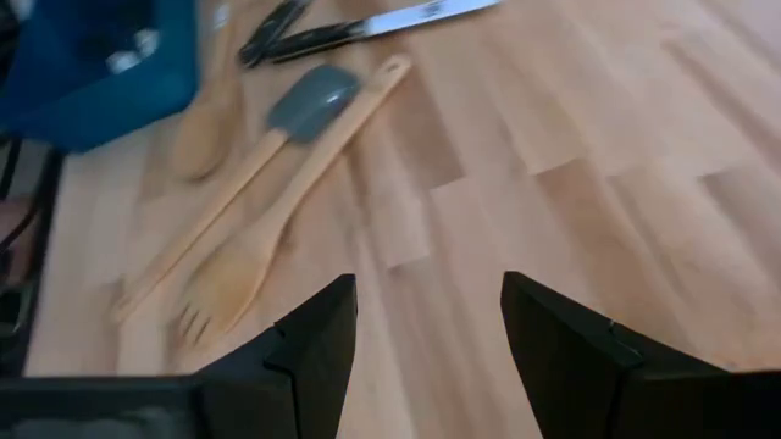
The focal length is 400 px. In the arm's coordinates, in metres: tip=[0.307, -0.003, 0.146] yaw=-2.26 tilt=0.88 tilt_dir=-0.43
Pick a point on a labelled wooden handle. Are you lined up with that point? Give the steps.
Labelled wooden handle: pixel (139, 288)
Going straight down, the gripper lands at: (493, 362)
Gap right in the image ~ -0.289 m
Gap up in the image ~ 0.068 m
Image right, in the arm's axes = (cos(yaw), sin(yaw)) = (cos(-2.26), sin(-2.26)) = (-0.636, -0.772)
Image up, in the arm's axes = (-sin(yaw), cos(yaw)) = (0.772, -0.636)
Move = gap right * image right + gap up * image up = -0.289 * (-0.636, -0.772) + 0.068 * (0.772, -0.636) = (0.236, 0.180) m
New position = tip + move = (0.307, -0.003) + (0.236, 0.180) = (0.543, 0.177) m
Distance to move = sqrt(0.236**2 + 0.180**2) = 0.297 m
Lined up (within 0.02 m)? 0.297 >= 0.02, so no
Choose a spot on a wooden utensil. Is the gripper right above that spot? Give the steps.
Wooden utensil: pixel (315, 99)
Going straight down, the gripper lands at: (493, 362)
Gap right in the image ~ -0.138 m
Gap up in the image ~ 0.236 m
Image right, in the arm's axes = (cos(yaw), sin(yaw)) = (cos(-2.26), sin(-2.26)) = (-0.636, -0.772)
Image up, in the arm's axes = (-sin(yaw), cos(yaw)) = (0.772, -0.636)
Move = gap right * image right + gap up * image up = -0.138 * (-0.636, -0.772) + 0.236 * (0.772, -0.636) = (0.270, -0.044) m
New position = tip + move = (0.307, -0.003) + (0.270, -0.044) = (0.577, -0.047) m
Distance to move = sqrt(0.270**2 + (-0.044)**2) = 0.274 m
Lined up (within 0.02 m)? 0.274 >= 0.02, so no
